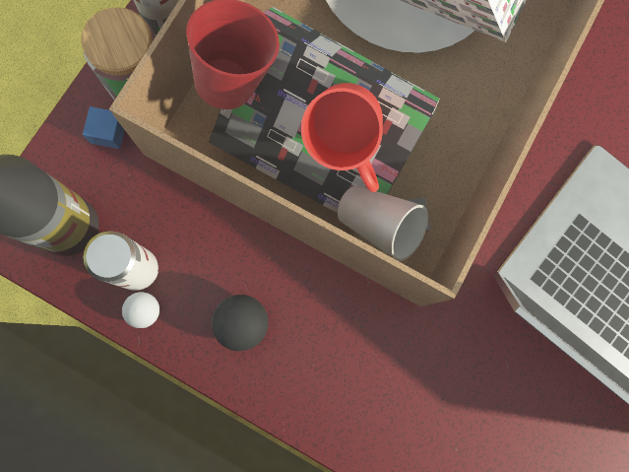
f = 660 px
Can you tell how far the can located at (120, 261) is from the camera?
About 69.1 centimeters.

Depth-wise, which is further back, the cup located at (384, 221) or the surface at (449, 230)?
The surface at (449, 230).

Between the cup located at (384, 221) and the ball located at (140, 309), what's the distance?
About 30.4 centimeters.

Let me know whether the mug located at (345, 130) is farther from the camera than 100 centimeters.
No.

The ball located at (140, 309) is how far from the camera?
About 77.5 centimeters.

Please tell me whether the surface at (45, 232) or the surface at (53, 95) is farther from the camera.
The surface at (53, 95).

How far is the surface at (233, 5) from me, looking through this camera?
About 67.5 centimeters.

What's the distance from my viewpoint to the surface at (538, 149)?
About 87.1 centimeters.

